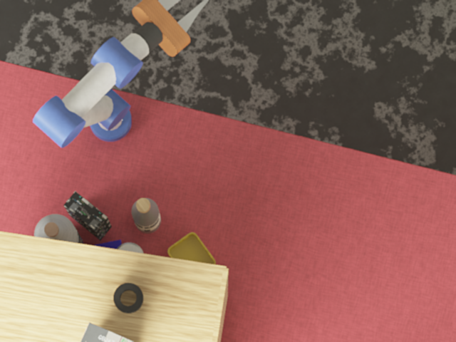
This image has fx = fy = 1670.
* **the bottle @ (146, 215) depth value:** 3.64 m
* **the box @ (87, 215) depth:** 3.66 m
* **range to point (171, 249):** 3.80 m
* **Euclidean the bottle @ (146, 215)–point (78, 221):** 0.21 m
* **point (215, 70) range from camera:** 4.67 m
